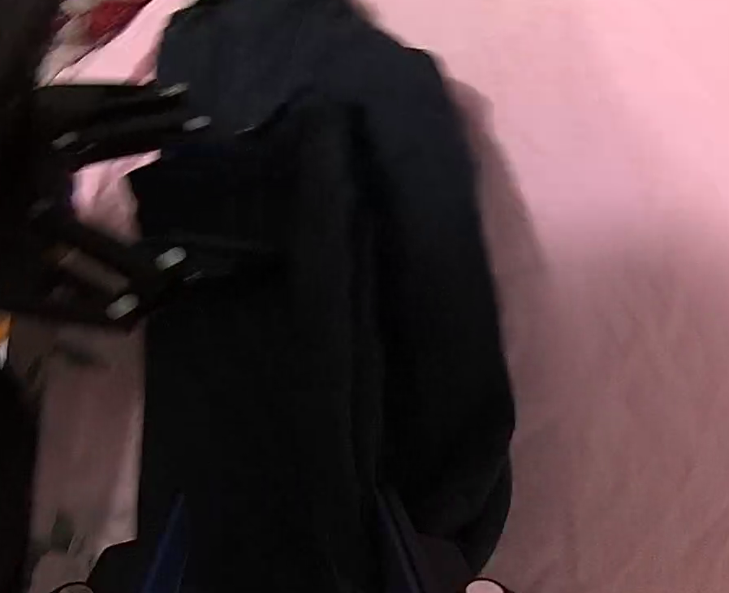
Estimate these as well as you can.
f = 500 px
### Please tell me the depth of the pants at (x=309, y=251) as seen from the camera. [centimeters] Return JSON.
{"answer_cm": 18.9}

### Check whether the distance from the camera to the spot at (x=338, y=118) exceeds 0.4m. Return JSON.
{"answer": false}

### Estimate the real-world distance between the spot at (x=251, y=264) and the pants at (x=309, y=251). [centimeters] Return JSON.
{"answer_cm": 3.1}

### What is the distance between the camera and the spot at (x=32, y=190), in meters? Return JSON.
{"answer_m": 0.161}

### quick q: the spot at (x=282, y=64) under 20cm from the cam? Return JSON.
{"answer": false}

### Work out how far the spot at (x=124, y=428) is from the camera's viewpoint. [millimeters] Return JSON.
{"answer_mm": 217}

